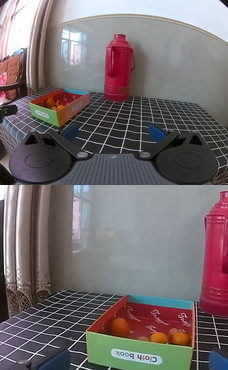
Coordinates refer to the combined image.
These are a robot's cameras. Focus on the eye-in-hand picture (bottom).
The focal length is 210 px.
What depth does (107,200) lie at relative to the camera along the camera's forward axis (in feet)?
2.46

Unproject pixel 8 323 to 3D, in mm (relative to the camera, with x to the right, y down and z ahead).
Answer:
(-263, 106, 479)

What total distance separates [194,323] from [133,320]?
18.3 centimetres

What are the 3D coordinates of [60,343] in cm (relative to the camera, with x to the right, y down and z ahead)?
(-10.6, 12.4, 39.3)

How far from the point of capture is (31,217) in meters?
0.73

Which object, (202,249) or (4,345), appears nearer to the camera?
(4,345)

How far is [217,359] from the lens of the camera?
10.9 centimetres

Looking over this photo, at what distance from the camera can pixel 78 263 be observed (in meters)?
0.82

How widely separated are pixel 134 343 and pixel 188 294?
46.3 cm

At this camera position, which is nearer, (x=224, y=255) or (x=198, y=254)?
(x=224, y=255)

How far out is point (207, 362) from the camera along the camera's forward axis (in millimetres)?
322

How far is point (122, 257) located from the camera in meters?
0.76

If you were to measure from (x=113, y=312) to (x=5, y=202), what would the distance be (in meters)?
0.64

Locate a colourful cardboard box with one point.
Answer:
[139, 359]

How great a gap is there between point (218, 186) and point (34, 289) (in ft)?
2.45

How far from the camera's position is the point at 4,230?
73.2 cm

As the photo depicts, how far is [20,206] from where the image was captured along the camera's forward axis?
0.69m
